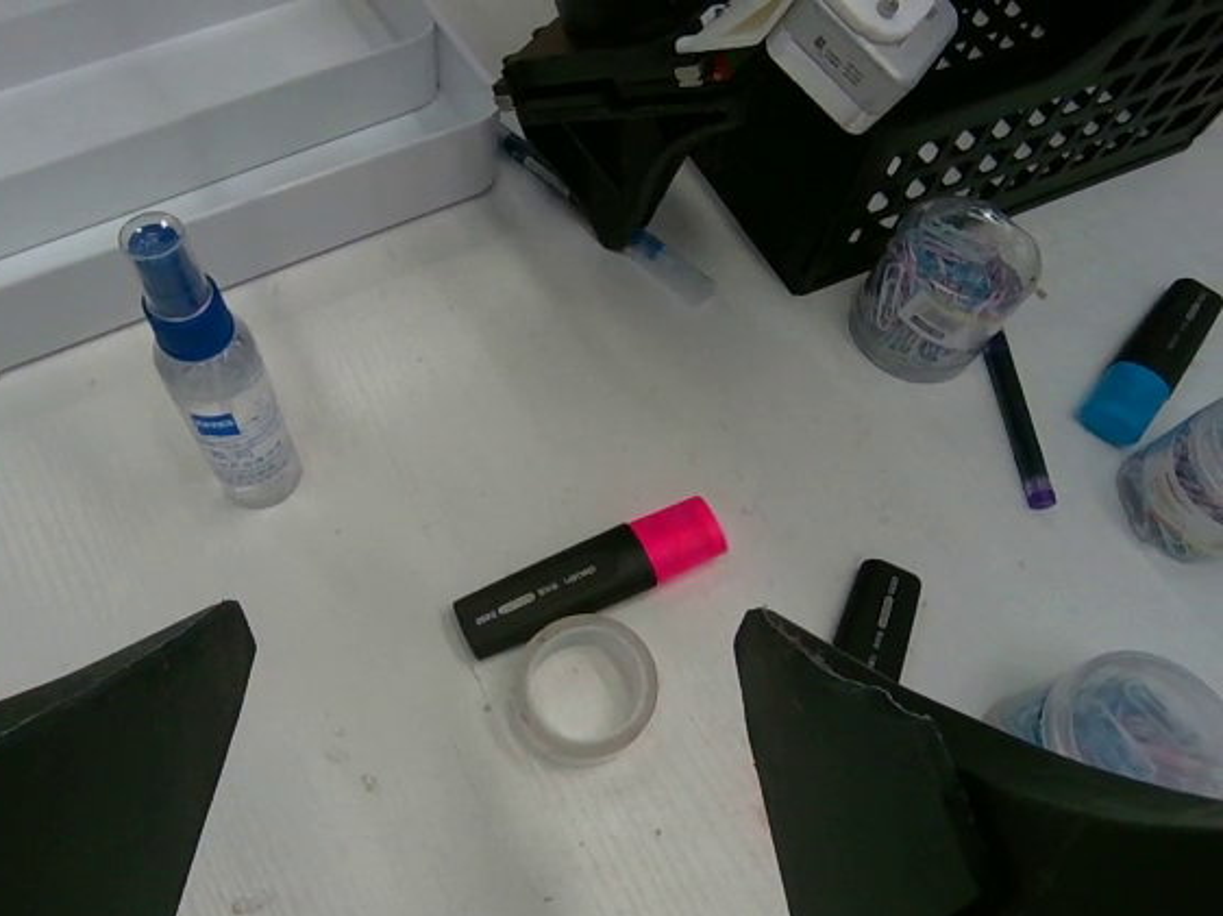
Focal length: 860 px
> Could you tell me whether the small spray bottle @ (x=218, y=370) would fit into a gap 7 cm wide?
Yes.
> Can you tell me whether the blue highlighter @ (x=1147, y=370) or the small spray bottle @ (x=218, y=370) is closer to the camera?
The small spray bottle.
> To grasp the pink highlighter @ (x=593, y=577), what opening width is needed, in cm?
2.6 cm.
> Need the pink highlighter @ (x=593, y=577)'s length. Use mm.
107 mm.
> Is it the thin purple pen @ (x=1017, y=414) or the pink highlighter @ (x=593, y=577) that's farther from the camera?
The thin purple pen.
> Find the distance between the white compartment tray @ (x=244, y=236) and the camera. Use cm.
35.3 cm.
